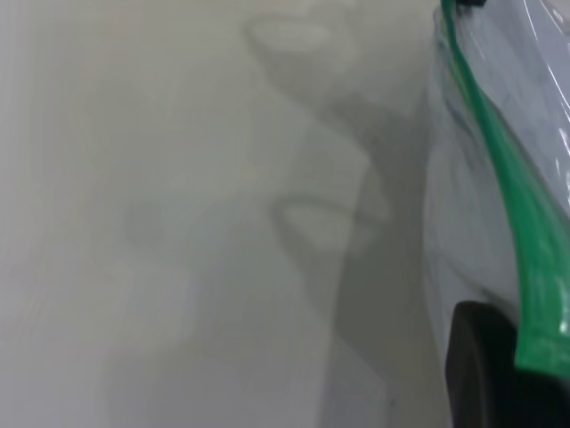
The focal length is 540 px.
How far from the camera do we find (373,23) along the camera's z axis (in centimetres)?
37.7

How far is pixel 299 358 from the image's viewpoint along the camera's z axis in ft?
0.79

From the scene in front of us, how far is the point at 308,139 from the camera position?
1.030 feet

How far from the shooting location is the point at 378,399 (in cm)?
23.4

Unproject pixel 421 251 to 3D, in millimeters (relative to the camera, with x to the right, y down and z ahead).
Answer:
(66, 15, 277)

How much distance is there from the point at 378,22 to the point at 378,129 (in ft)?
0.33

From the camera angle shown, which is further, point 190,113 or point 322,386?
point 190,113

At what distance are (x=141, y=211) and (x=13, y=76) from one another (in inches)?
4.96

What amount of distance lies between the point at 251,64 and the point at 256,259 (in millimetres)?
141

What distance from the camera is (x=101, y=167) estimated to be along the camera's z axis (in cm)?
29.2

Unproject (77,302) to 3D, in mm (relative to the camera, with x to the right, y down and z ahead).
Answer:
(-97, 37, 248)

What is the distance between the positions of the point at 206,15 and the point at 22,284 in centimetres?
21.4

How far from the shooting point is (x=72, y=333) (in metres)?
0.24

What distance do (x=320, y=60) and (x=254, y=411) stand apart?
0.733ft

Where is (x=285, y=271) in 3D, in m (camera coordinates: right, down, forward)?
(-0.003, 0.025, 0.265)

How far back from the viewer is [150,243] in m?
0.27

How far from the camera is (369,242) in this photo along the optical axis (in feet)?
0.91

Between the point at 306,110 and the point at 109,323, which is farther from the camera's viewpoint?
the point at 306,110

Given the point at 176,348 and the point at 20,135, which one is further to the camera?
the point at 20,135

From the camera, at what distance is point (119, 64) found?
33.6 cm

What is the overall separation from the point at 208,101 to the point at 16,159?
10.9 cm
